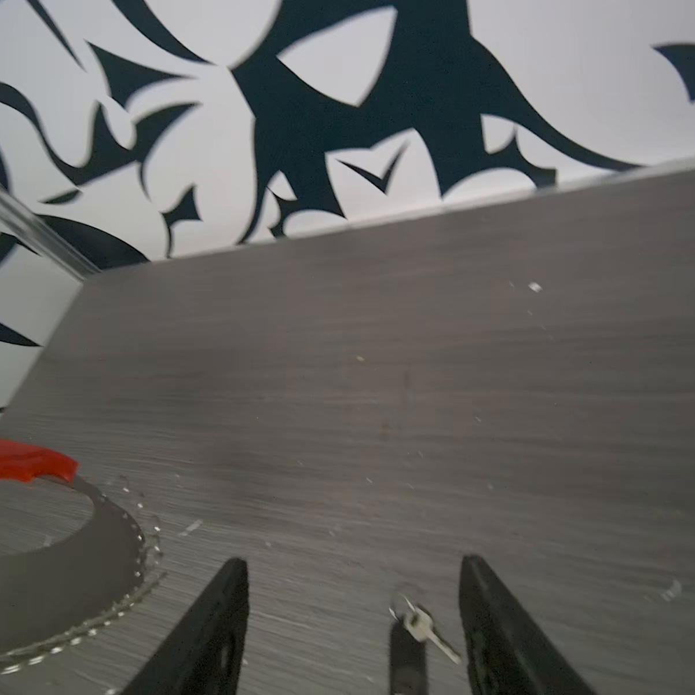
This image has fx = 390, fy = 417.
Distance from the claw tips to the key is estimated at 0.190 meters.
